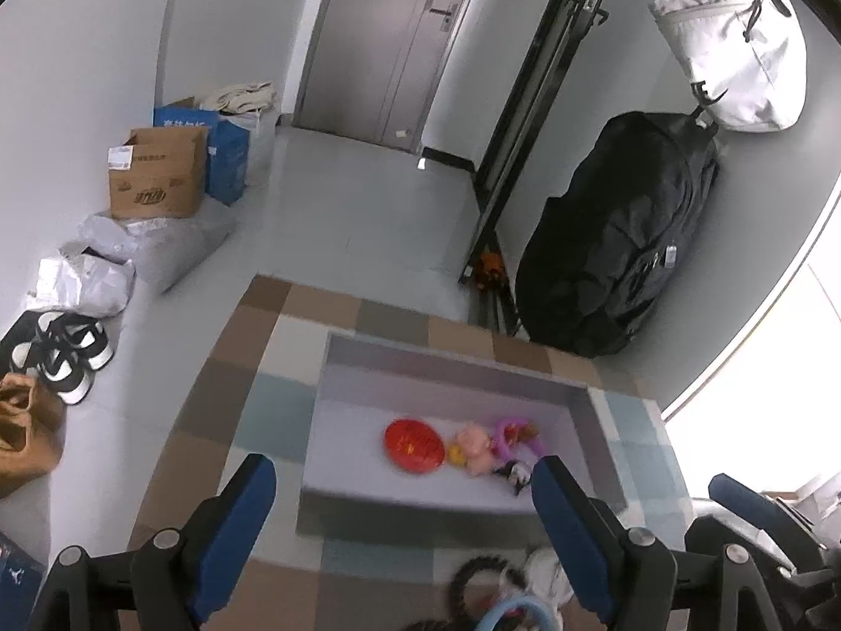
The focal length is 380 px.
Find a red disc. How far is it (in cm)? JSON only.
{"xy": [413, 446], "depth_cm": 23.9}
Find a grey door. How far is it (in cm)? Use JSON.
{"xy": [397, 40], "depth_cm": 163.4}
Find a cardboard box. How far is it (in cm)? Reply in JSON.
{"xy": [158, 174], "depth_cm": 73.3}
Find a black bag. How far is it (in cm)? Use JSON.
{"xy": [616, 241], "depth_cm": 43.8}
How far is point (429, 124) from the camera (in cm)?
204.4
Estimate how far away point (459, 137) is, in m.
2.090
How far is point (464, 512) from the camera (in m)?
0.157
